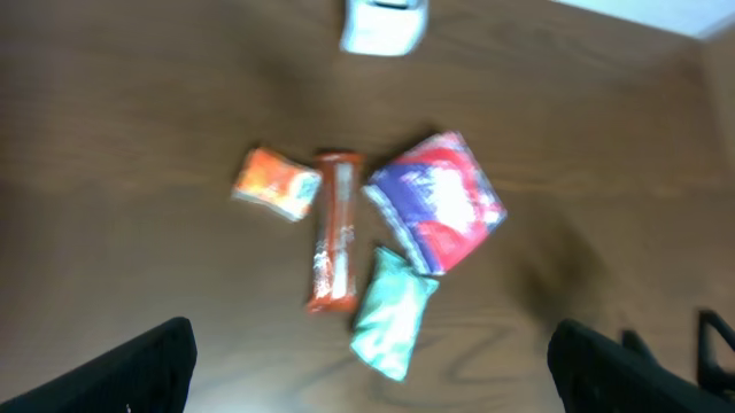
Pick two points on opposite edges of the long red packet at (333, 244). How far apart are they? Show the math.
True size ≈ 17.5 cm
Edges: (331, 309), (336, 152)
Apparent size = √((336 - 331)² + (309 - 152)²) = 157 px
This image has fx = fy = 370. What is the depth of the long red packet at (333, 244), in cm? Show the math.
Depth = focal length × true size / apparent size = 370 × 17.5 / 157 = 41.2 cm
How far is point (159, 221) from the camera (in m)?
0.364
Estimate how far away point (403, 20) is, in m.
0.444
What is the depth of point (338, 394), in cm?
39.3
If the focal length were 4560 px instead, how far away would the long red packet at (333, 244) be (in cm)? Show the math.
Depth = focal length × true size / apparent size = 4560 × 17.5 / 157 = 508.3 cm
